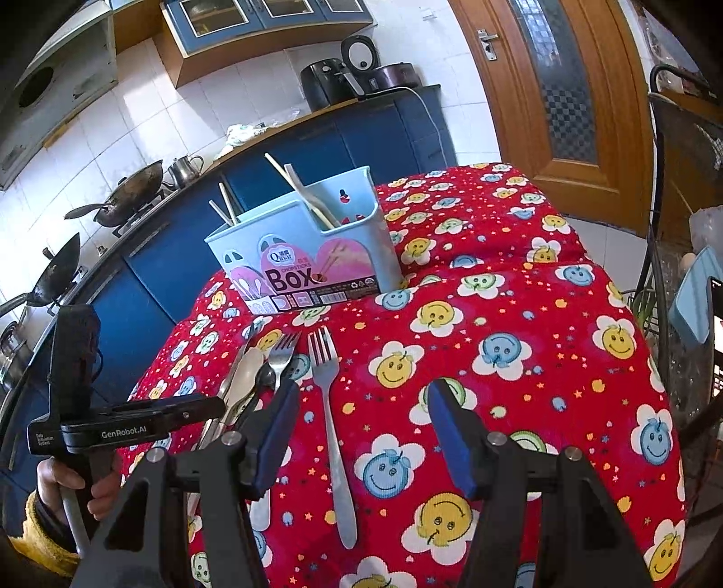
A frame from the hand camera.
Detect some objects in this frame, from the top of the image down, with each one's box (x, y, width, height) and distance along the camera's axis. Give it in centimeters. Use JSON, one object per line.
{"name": "black air fryer", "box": [300, 58, 57, 53], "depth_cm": 92.7}
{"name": "blue kitchen cabinet", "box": [394, 85, 62, 87], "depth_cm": 114.6}
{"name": "blue kitchen cabinet", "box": [336, 98, 83, 86], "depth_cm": 98.5}
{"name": "blue kitchen cabinet", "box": [224, 122, 131, 88], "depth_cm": 84.9}
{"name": "silver metal kettle", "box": [164, 155, 40, 35], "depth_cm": 86.5}
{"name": "blue plastic storage box", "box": [205, 167, 197, 147], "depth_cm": 25.3}
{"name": "blue kitchen cabinet", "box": [122, 174, 103, 149], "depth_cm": 64.4}
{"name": "silver metal fork", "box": [308, 326, 49, 224], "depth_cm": 22.6}
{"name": "silver metal fork", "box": [268, 332, 32, 62], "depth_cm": 22.7}

